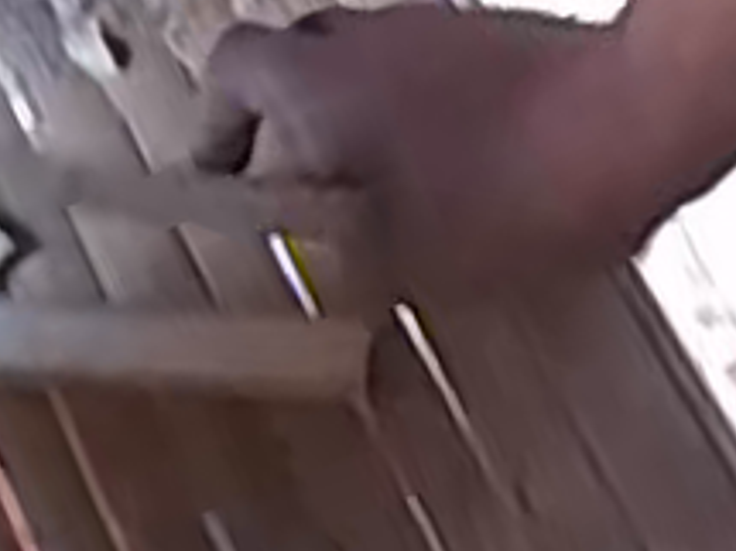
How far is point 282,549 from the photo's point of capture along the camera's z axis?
1.916 feet

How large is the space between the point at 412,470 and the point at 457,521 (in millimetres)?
18

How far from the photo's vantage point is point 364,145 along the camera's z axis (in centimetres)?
53.1

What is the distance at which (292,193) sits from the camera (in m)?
0.576

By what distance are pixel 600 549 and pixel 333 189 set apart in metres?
0.118

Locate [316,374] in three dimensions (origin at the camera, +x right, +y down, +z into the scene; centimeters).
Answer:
(-1.4, 2.7, 59.8)

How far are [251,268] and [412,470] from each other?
72 millimetres

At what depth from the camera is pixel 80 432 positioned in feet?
1.969

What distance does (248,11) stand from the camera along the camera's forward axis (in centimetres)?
65.3

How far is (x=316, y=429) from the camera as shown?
0.595 metres

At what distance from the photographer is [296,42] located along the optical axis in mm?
551

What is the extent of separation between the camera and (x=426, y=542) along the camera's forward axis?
58.2 cm

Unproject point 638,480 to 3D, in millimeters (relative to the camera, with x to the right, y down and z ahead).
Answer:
(71, 54, 583)

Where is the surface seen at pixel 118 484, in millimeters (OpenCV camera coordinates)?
(-68, 57, 594)

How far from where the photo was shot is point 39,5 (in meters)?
0.655

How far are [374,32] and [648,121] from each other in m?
0.090

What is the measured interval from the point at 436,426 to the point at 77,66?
0.153 meters
